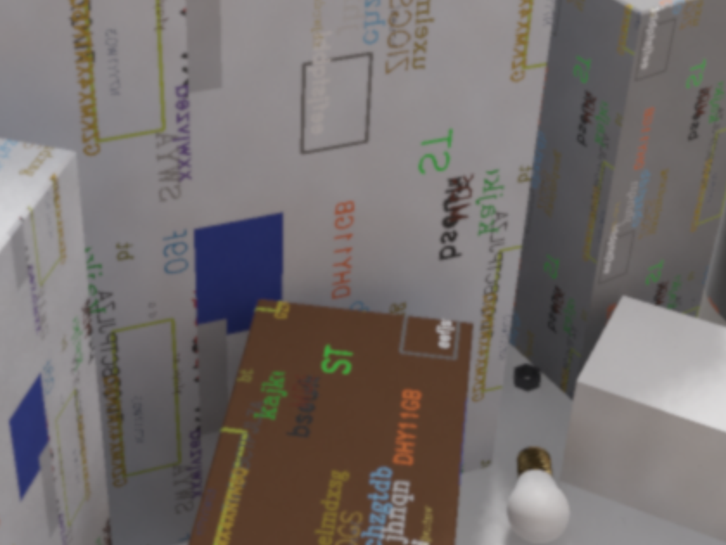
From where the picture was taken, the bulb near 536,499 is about 45.8 cm away.
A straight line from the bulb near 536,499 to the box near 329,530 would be 13.7 cm long.
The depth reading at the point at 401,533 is 33.8 cm.
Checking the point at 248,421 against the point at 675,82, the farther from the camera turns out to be the point at 675,82.
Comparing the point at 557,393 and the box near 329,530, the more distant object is the point at 557,393.
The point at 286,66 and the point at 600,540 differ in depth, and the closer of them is the point at 286,66.
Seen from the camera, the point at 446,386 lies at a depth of 38.0 cm.
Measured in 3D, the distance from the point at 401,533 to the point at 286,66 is 12.4 cm.
